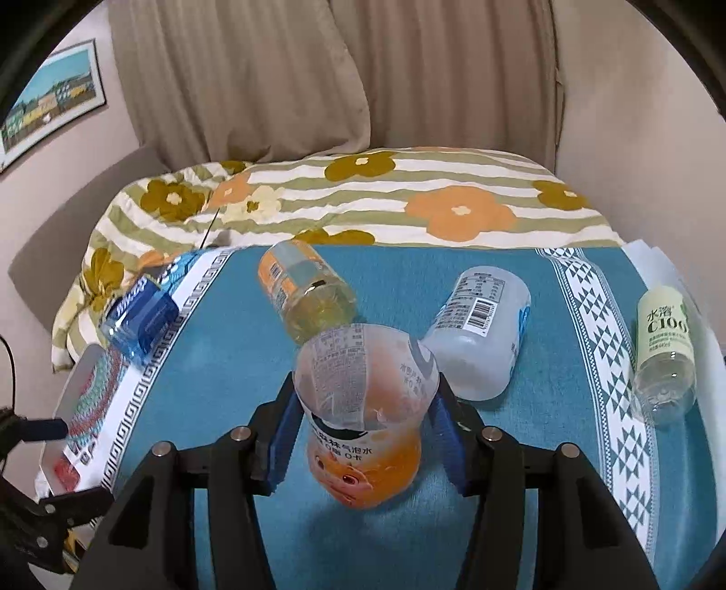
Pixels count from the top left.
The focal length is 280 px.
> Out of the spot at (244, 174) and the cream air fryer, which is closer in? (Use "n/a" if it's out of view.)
n/a
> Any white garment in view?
no
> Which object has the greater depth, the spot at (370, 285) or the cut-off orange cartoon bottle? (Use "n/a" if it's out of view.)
spot at (370, 285)
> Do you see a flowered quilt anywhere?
yes
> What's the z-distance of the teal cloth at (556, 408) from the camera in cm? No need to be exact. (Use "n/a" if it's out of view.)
15
